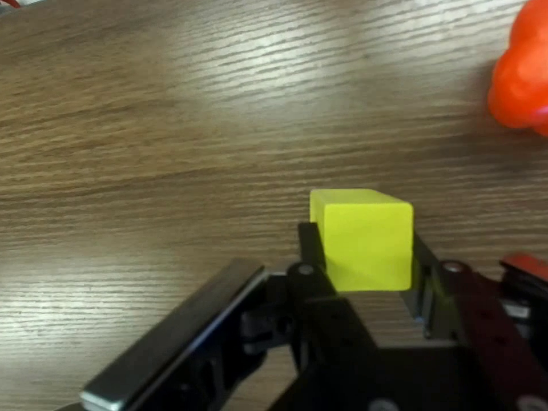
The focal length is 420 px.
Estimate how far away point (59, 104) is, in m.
0.249
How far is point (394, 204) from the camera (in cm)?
14.5
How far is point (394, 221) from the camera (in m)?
0.145
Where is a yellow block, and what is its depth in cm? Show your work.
Location: (365, 218)
Edge pixels: (321, 240), (412, 240)
Size in the image = 412 - 321 = 91 px
Real size ~ 3.2 cm
Depth = focal length * real size / size in the image = 420 * 3.2 / 91 = 14.8 cm
